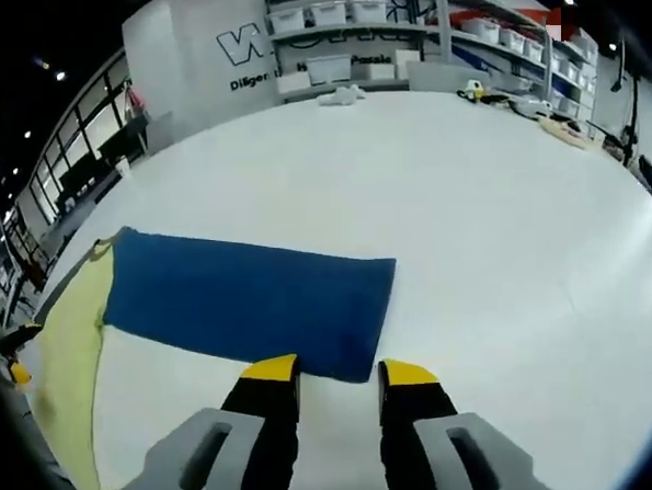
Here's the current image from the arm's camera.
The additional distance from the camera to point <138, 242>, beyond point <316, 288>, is 4.0 inches.
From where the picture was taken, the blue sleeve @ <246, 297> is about 6.7 inches away.
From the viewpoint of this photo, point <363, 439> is 3.6 inches away.
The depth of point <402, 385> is 3.1 inches.
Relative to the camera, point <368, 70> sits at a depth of 64.5 inches.
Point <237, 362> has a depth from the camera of 5.3 inches.
